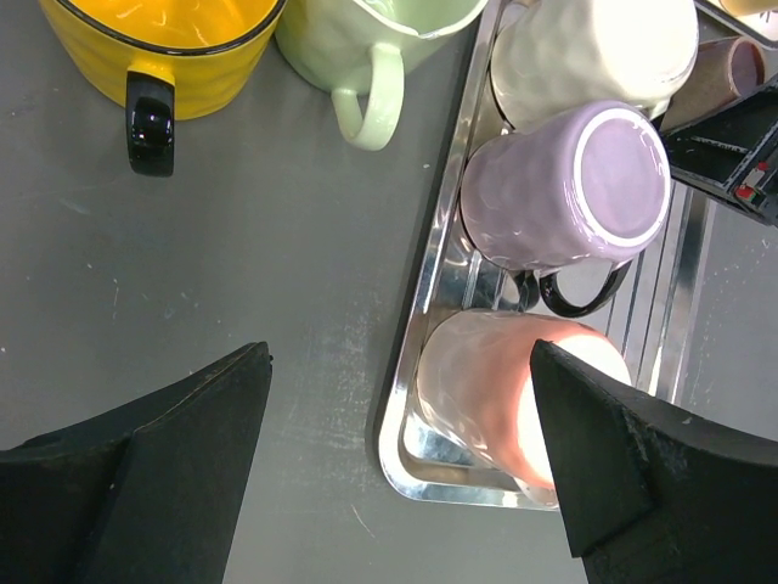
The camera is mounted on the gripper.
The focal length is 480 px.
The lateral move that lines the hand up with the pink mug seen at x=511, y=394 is 5.1 centimetres right.
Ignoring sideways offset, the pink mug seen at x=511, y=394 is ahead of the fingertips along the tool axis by 2.2 centimetres.
